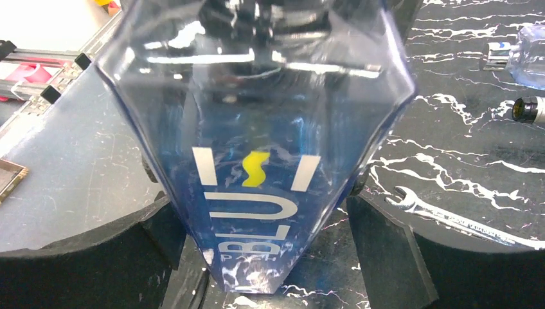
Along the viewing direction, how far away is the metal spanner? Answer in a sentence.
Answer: It's roughly 12.5 inches from the lens.
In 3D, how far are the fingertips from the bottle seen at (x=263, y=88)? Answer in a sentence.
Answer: Distance is 3.9 inches.
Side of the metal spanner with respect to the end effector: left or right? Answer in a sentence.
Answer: The answer is right.
